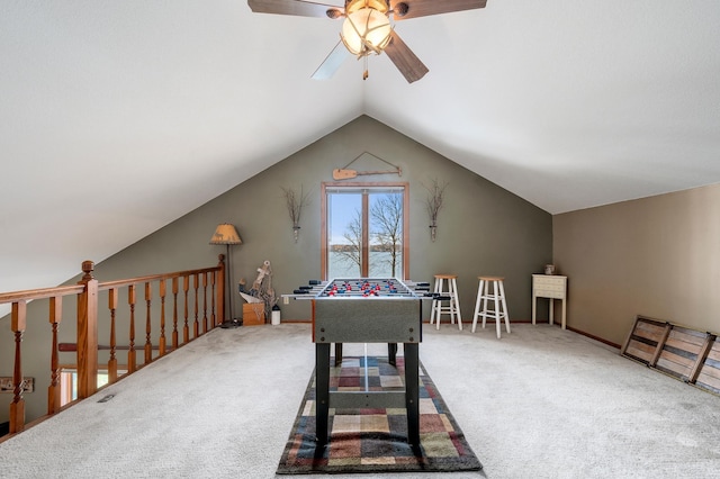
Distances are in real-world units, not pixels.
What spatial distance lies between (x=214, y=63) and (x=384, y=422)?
265cm

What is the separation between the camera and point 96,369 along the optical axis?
2.37 m

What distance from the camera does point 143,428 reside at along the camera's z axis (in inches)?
74.8

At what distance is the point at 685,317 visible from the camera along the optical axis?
110 inches

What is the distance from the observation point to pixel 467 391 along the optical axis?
241 centimetres

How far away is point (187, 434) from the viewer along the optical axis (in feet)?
6.05

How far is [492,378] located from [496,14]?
2609 millimetres

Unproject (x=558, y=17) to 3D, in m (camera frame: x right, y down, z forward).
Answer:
(1.13, -1.27, 1.89)

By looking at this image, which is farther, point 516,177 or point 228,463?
point 516,177

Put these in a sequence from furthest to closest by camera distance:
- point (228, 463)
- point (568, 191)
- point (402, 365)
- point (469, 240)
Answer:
point (469, 240) → point (568, 191) → point (402, 365) → point (228, 463)

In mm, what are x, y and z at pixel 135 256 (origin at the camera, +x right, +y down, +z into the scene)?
(-3070, 239, 4539)

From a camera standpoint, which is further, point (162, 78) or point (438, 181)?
point (438, 181)

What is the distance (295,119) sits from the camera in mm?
3740

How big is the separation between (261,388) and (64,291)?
146cm

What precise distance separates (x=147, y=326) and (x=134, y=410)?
1076 mm

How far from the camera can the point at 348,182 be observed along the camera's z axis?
468 centimetres

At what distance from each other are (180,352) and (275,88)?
8.93 ft

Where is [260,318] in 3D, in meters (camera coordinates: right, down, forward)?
(-1.34, 1.06, 4.45)

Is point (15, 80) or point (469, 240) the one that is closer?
point (15, 80)

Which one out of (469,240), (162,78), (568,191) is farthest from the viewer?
(469,240)

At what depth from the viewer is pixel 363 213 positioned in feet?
15.6

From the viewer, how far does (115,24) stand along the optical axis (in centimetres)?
172

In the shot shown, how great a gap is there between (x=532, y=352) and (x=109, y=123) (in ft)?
13.3
